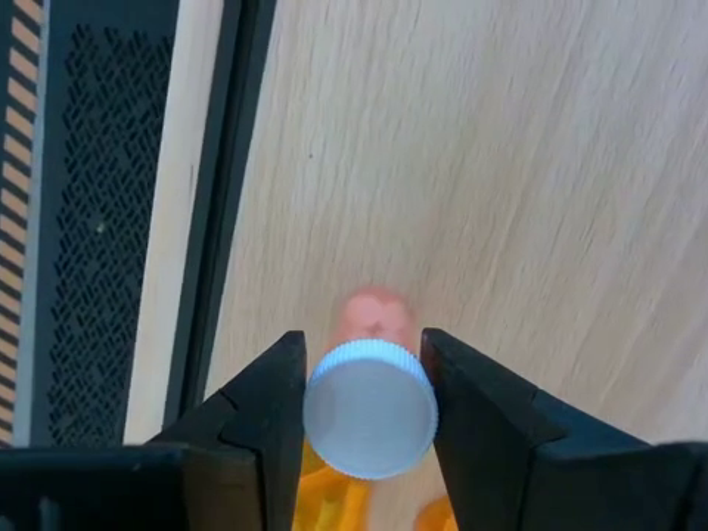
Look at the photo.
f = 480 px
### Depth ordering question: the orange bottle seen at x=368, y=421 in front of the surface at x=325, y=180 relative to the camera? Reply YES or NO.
YES.

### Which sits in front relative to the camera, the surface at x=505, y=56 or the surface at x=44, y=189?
The surface at x=505, y=56.

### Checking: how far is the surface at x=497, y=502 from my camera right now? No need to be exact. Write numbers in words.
Seventy-one millimetres.

